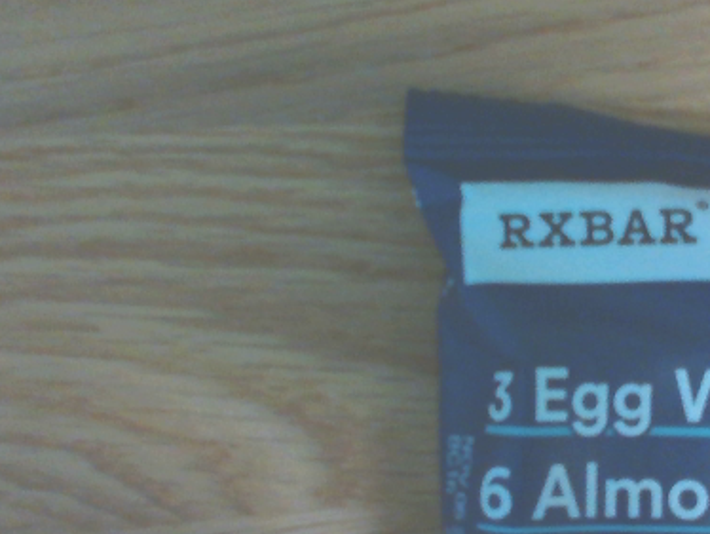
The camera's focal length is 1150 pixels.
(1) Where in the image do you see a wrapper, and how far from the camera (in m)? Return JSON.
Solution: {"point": [655, 445], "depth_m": 0.14}
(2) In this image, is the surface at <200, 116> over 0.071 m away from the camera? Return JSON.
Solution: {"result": true}
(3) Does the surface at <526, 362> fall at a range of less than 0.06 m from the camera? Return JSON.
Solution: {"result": false}
